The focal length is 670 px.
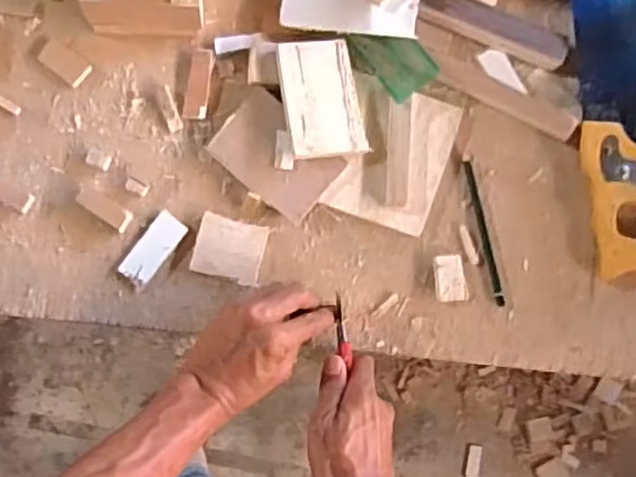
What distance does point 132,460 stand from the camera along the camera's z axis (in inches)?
16.90

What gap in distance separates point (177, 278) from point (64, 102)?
0.19 m

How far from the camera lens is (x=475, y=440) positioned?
4.516 feet

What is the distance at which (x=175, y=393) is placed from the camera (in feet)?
1.63

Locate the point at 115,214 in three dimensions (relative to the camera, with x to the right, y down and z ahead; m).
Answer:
(-0.179, -0.019, 0.582)

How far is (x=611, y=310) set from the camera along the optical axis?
62.7 cm

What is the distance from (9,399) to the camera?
1263mm

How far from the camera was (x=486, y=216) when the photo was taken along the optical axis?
627 mm

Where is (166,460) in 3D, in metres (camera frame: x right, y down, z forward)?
(-0.108, 0.159, 0.451)

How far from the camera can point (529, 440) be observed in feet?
4.53

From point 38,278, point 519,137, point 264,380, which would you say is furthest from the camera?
point 519,137

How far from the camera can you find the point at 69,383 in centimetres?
129.1

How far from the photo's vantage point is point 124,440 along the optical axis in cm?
44.5

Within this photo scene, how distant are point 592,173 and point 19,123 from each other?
1.666ft

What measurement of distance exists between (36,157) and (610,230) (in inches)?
20.18

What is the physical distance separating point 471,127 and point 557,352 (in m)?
0.22

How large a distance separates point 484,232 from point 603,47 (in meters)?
0.18

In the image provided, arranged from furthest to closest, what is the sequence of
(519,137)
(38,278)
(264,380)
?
(519,137)
(38,278)
(264,380)

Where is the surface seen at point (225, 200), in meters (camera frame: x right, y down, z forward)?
(-0.086, -0.031, 0.612)

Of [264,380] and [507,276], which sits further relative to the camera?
[507,276]

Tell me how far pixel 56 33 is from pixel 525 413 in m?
1.16
